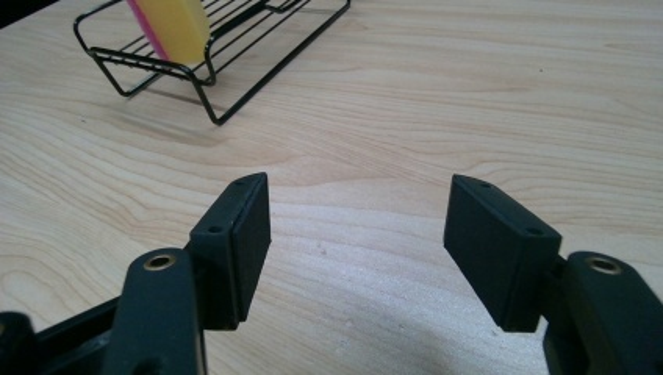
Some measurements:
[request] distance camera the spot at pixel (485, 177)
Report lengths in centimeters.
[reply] Maybe 17.0 cm.
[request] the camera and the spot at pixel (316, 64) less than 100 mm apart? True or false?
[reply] false
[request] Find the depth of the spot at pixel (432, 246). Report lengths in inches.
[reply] The spot at pixel (432, 246) sits about 5.9 in away.
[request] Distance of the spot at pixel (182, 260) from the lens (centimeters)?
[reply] 6.7 cm or so.
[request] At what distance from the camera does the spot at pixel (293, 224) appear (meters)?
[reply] Looks like 0.169 m.
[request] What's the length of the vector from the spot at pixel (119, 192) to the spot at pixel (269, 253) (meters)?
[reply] Roughly 0.113 m in a straight line.
